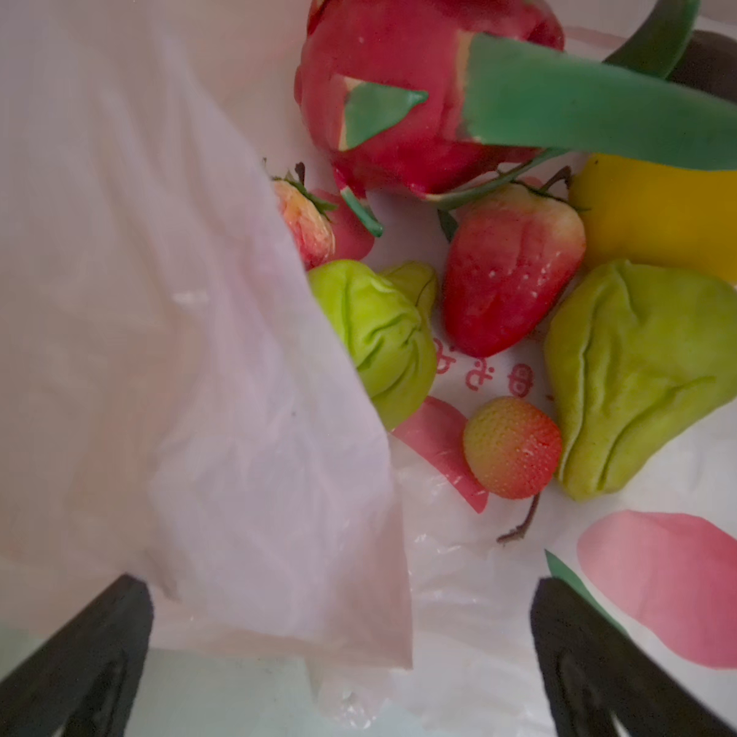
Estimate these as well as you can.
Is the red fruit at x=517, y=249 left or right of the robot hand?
right
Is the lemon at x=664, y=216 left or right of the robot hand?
right
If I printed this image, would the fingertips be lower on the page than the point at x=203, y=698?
no
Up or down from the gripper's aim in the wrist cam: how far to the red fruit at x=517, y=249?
up by 51 millimetres
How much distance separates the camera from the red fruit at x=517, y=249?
175 millimetres
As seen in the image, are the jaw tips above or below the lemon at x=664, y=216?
below
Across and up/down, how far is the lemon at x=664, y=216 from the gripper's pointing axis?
right by 133 millimetres, up by 65 millimetres
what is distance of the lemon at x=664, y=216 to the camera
166 millimetres
